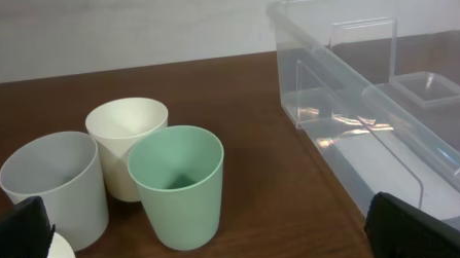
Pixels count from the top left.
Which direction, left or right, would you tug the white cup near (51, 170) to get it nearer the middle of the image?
right
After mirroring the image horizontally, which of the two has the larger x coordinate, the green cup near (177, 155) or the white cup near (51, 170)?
the white cup
